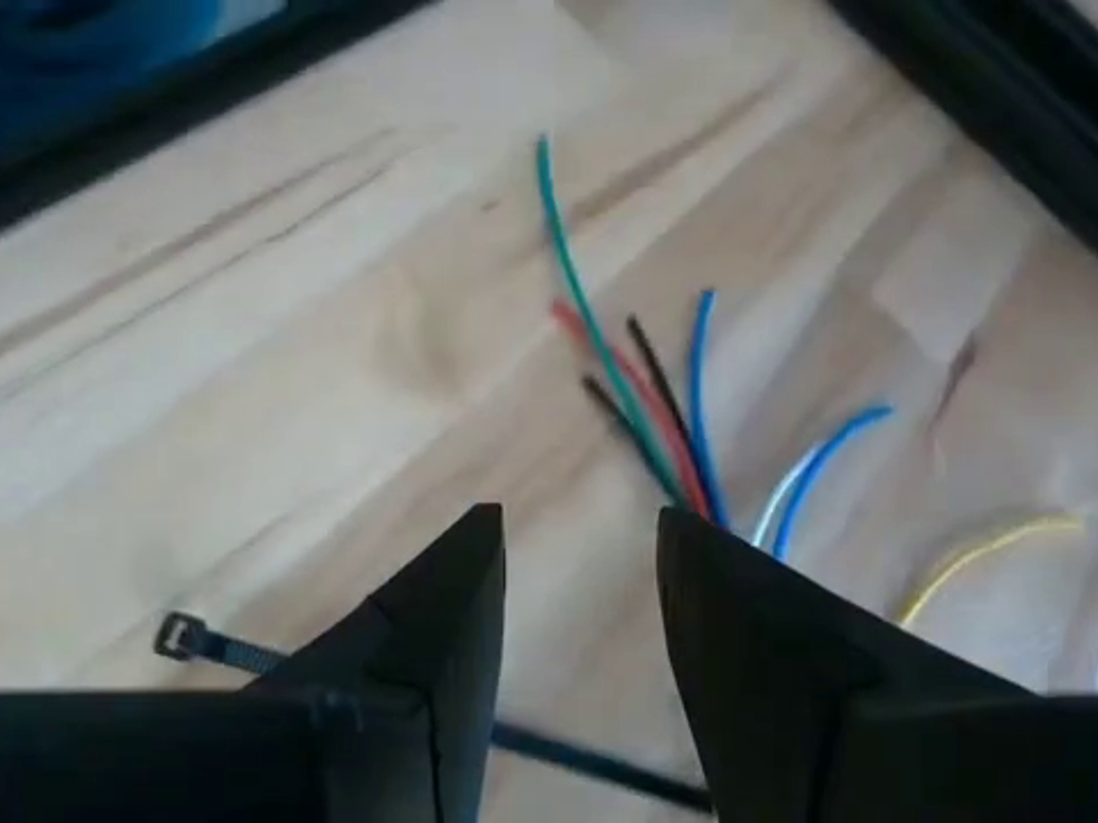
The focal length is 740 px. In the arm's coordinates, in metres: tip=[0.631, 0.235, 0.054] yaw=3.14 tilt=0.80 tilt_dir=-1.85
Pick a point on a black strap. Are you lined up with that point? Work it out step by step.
Black strap: at (188, 641)
Where the gripper would land, going straight down: (492, 598)
Gap right in the image ~ -0.060 m
Gap up in the image ~ -0.011 m
Image right, in the arm's axes = (cos(yaw), sin(yaw)) = (cos(3.14), sin(3.14)) = (-1.000, 0.002)
Image up, in the arm's axes = (-sin(yaw), cos(yaw)) = (-0.002, -1.000)
Move = gap right * image right + gap up * image up = -0.060 * (-1.000, 0.002) + (-0.011) * (-0.002, -1.000) = (0.060, 0.011) m
New position = tip + move = (0.631, 0.235) + (0.060, 0.011) = (0.691, 0.246) m
Distance to move = sqrt(0.060**2 + 0.011**2) = 0.061 m
Lined up (within 0.02 m)? 0.061 >= 0.02, so no
